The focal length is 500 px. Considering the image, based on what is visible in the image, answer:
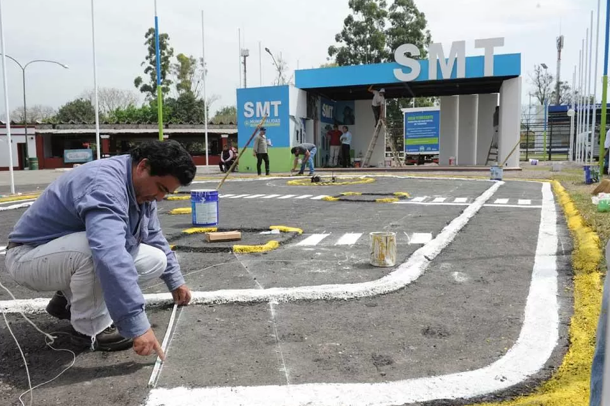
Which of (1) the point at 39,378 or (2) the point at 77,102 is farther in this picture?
(2) the point at 77,102

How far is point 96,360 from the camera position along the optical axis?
2847 millimetres

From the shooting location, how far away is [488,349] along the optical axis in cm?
290

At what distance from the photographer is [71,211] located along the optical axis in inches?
104

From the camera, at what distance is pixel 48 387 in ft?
8.28

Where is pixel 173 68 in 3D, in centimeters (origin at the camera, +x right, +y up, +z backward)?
(-1521, 1558, -5767)

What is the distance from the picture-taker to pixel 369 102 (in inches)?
1139

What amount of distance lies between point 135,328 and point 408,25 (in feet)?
140

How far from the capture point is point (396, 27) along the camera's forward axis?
41.4 meters

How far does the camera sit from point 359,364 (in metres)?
2.74

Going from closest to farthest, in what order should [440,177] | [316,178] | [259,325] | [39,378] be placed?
[39,378], [259,325], [316,178], [440,177]

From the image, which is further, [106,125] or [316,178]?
[106,125]

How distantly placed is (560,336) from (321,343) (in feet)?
4.75

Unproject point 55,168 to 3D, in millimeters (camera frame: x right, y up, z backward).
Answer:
(-20257, 2835, -40509)

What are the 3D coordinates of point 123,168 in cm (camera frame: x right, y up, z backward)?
(-99, 19, -271)

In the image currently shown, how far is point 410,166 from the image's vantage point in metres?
26.6

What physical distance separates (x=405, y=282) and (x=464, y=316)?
0.81m

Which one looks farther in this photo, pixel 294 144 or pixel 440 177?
pixel 294 144

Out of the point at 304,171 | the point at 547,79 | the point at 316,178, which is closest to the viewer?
the point at 316,178

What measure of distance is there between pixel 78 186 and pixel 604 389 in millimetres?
2407

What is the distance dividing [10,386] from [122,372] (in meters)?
0.54

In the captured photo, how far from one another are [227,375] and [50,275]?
1112 mm

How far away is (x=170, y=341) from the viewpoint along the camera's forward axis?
3.07 metres
